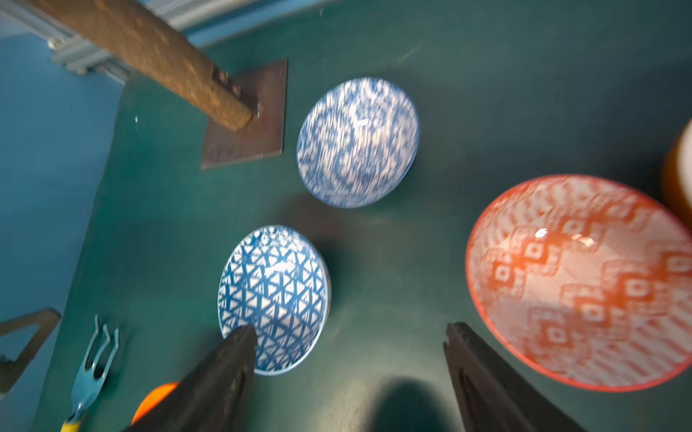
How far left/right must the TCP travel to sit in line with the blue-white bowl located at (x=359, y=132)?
1.0 cm right
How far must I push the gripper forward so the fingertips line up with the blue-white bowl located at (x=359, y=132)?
22.2 cm
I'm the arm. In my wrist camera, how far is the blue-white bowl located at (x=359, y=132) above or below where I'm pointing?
3.6 cm up
